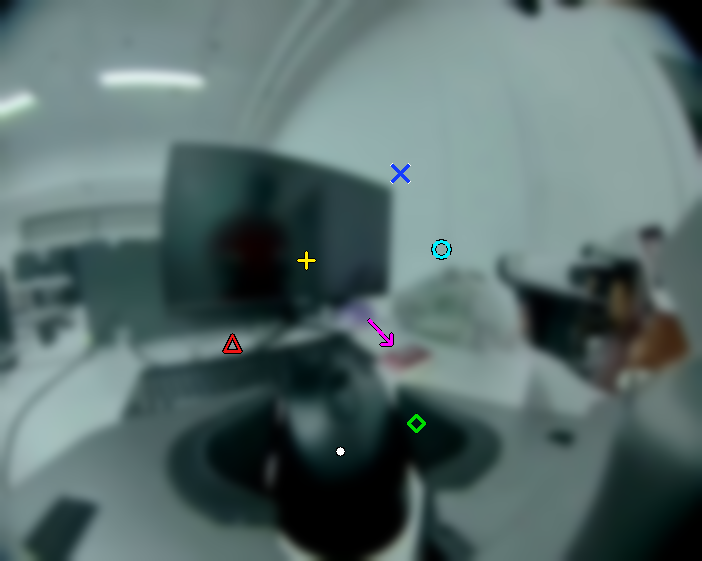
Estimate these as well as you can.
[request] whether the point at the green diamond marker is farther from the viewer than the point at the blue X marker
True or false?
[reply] false
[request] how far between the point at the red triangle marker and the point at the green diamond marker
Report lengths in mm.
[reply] 460 millimeters
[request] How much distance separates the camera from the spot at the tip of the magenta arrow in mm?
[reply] 508 millimeters
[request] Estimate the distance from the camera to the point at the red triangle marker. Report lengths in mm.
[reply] 395 millimeters
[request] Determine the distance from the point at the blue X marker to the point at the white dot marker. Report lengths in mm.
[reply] 985 millimeters
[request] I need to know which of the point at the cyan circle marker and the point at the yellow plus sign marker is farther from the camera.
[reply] the point at the cyan circle marker
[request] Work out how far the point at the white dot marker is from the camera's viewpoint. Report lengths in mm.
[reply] 69 millimeters
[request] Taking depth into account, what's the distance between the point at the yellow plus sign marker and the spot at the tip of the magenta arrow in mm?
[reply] 325 millimeters
